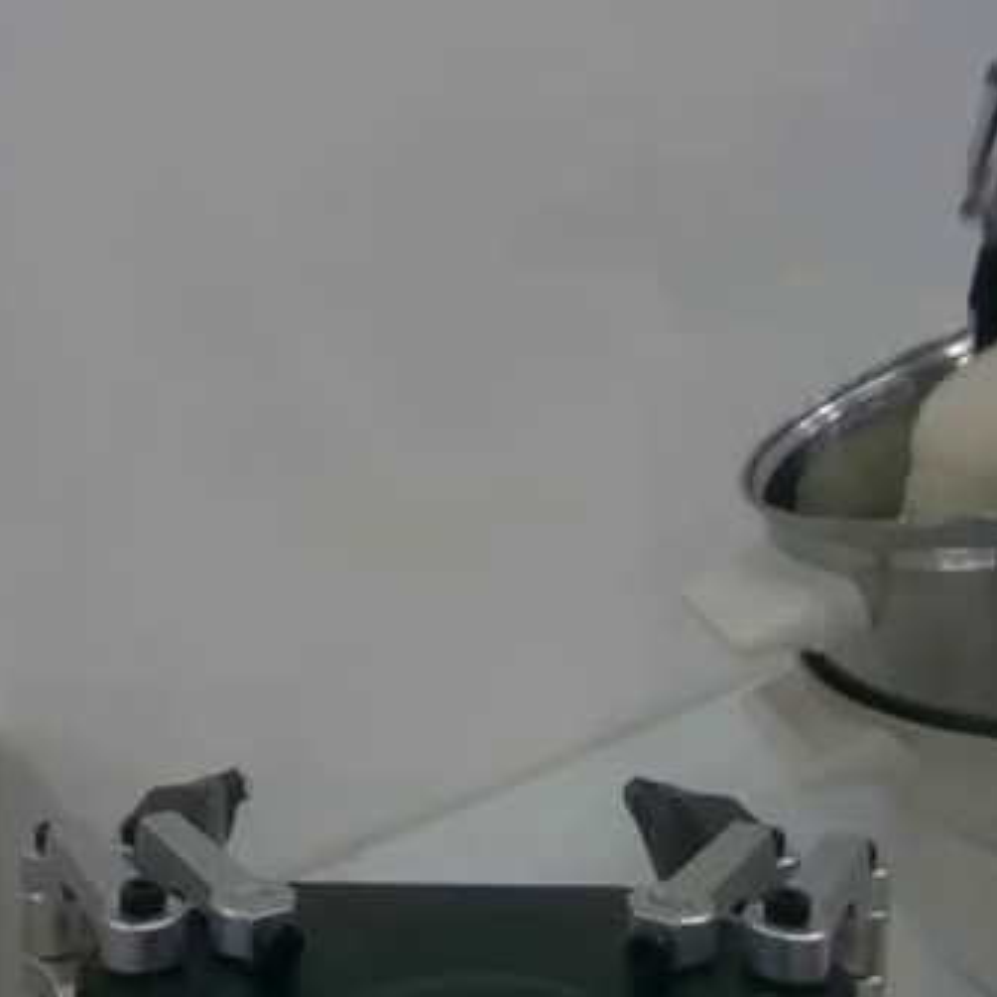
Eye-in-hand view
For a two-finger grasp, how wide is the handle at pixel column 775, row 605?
4.9 cm

